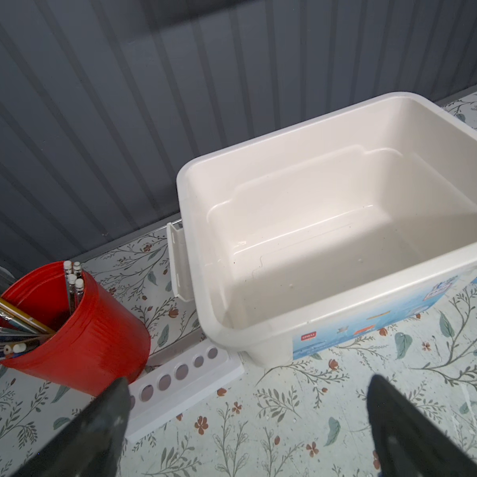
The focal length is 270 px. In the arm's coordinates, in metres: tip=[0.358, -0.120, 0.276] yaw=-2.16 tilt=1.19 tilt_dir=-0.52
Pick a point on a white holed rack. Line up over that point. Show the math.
White holed rack: pixel (184, 380)
Spot straight below the gripper: (291, 457)
Gap right in the image ≈ -0.111 m
Gap up in the image ≈ 0.065 m
Image right, in the arm's axes = (cos(yaw), sin(yaw)) = (cos(-2.16), sin(-2.16)) = (-0.556, -0.831)
Image up, in the arm's axes = (-sin(yaw), cos(yaw)) = (0.831, -0.556)
Move = gap right × image right + gap up × image up = -0.111 × (-0.556, -0.831) + 0.065 × (0.831, -0.556) = (0.116, 0.056) m
Goal = tip + move = (0.358, -0.120) + (0.116, 0.056) = (0.474, -0.064) m
Length of the move = √(0.116² + 0.056²) = 0.129 m
Lined up before moving (within 0.02 m)? 0.129 ≥ 0.02, so no
